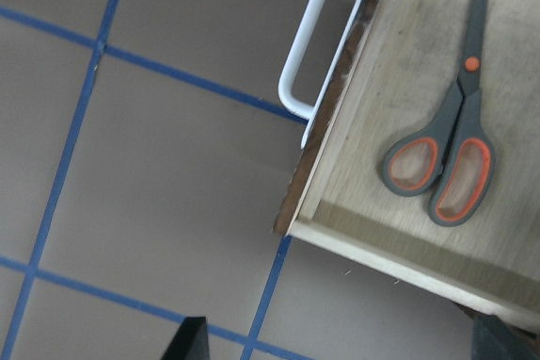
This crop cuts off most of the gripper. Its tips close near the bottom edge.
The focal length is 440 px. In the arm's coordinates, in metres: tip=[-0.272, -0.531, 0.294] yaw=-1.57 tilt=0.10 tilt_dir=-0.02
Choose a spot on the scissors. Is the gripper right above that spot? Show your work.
Scissors: at (450, 150)
Spot straight below the gripper: (315, 253)
Offset right in the picture ≈ 0.103 m
Offset up in the picture ≈ 0.095 m
Picture right, in the arm's axes = (cos(yaw), sin(yaw)) = (cos(-1.57), sin(-1.57)) = (0.001, -1.000)
Picture up, in the arm's axes = (-sin(yaw), cos(yaw)) = (1.000, 0.001)
Move = offset right * picture right + offset up * picture up = 0.103 * (0.001, -1.000) + 0.095 * (1.000, 0.001) = (0.095, -0.103) m
Target = tip + move = (-0.272, -0.531) + (0.095, -0.103) = (-0.177, -0.634) m
Length of the move = sqrt(0.095^2 + (-0.103)^2) = 0.140 m
Lined up (within 0.02 m)? 0.140 >= 0.02, so no
